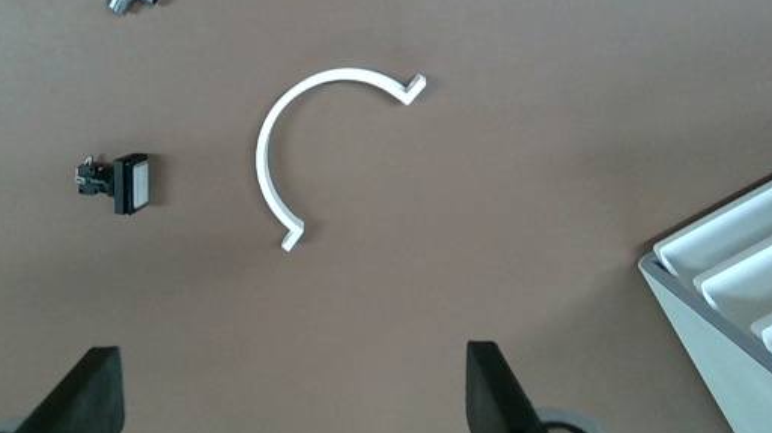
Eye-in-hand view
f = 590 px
To grasp the white curved clip near 378,80, the jaws have to slide right.
Looking through the wrist camera, the vertical separation between the gripper's forward line and the white curved clip near 378,80 is 3 in up.
The gripper's remaining advance to be level with the white curved clip near 378,80 is 14 in.
